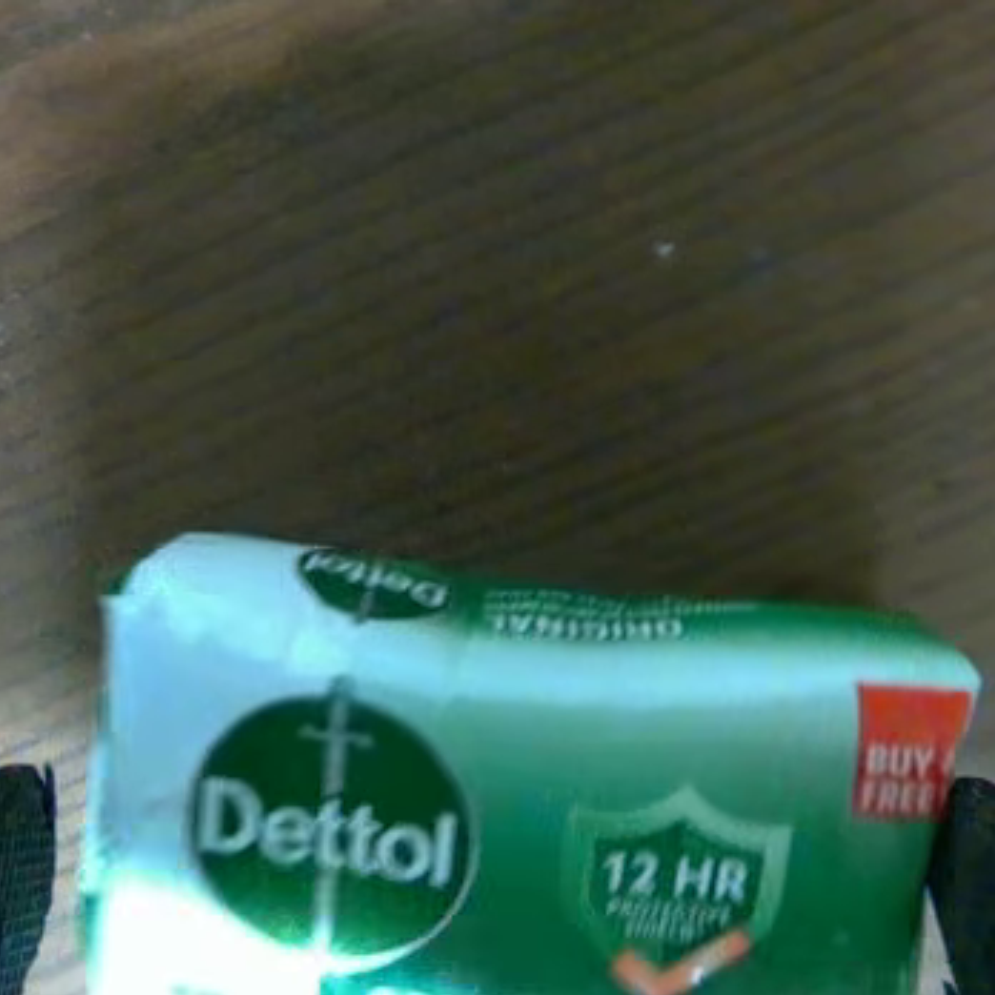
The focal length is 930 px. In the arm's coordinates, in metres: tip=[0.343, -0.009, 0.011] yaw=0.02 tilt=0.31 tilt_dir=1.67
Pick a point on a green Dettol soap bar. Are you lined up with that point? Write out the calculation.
Green Dettol soap bar: at (527, 802)
Where the gripper would land: (487, 850)
Gap right in the picture ~ 0.004 m
Gap up in the picture ~ 0.009 m
Picture right, in the arm's axes = (cos(yaw), sin(yaw)) = (cos(0.02), sin(0.02)) = (1.000, 0.020)
Picture up, in the arm's axes = (-sin(yaw), cos(yaw)) = (-0.020, 1.000)
Move = gap right * picture right + gap up * picture up = 0.004 * (1.000, 0.020) + 0.009 * (-0.020, 1.000) = (0.004, 0.009) m
Goal = tip + move = (0.343, -0.009) + (0.004, 0.009) = (0.347, 0.000) m
Length of the move = sqrt(0.004**2 + 0.009**2) = 0.010 m
Lined up (within 0.02 m)? 0.010 < 0.02, so yes
